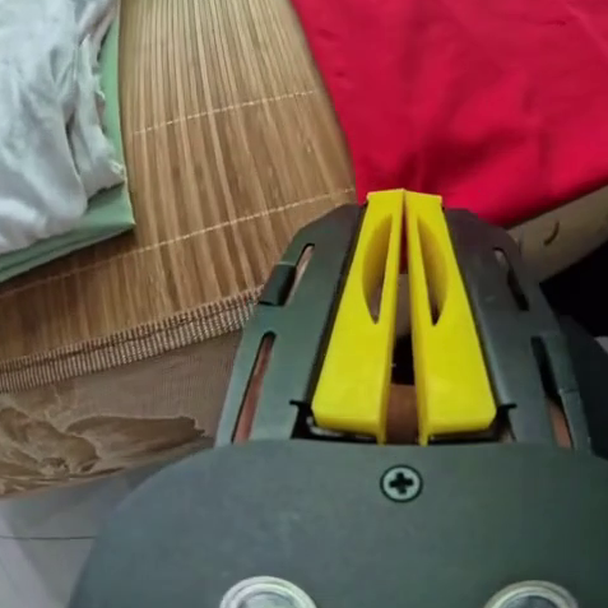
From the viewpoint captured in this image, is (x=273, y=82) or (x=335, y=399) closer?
(x=335, y=399)

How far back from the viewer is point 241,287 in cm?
17.5

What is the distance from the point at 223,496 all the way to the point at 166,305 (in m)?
0.129

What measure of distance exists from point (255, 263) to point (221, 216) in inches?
1.20

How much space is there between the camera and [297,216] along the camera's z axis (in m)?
0.182

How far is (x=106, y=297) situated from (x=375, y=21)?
243mm

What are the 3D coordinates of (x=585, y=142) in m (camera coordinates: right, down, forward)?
(0.208, -0.112, 0.191)

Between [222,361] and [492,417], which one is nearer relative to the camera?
[492,417]

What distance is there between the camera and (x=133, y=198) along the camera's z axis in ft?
0.592

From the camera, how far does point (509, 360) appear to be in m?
0.068

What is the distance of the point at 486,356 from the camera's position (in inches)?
2.79

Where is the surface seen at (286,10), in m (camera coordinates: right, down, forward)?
(-0.026, -0.208, 0.206)

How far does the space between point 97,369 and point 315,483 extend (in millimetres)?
151

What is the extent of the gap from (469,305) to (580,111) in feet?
0.848

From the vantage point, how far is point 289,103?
0.193 m

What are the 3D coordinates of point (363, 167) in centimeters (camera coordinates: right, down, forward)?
(3.0, -7.1, 17.7)

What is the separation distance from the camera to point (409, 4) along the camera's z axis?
199 mm

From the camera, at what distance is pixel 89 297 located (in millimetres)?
173

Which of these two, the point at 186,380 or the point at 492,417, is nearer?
the point at 492,417

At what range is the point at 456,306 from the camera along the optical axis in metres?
0.080

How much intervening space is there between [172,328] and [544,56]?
34.2 cm
